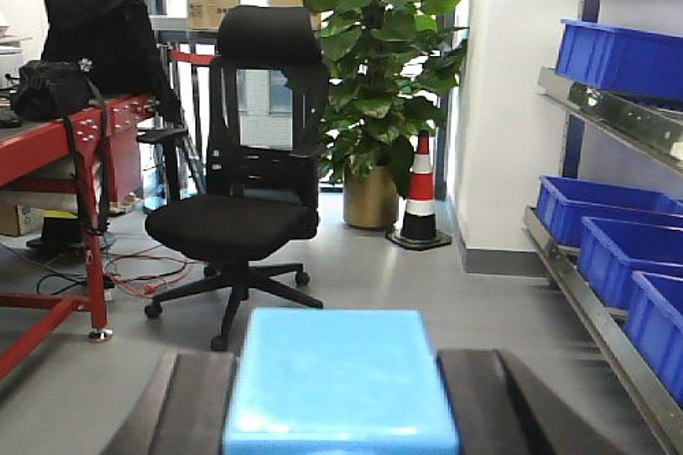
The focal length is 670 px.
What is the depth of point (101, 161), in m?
2.16
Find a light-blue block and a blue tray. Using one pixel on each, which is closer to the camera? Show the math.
Light-blue block: pixel (340, 436), depth: about 8.2 cm
Blue tray: pixel (671, 331), depth: about 139.7 cm
Compare the depths: 8.2 < 139.7
Answer: light-blue block
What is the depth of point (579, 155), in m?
2.43
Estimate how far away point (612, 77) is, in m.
1.78
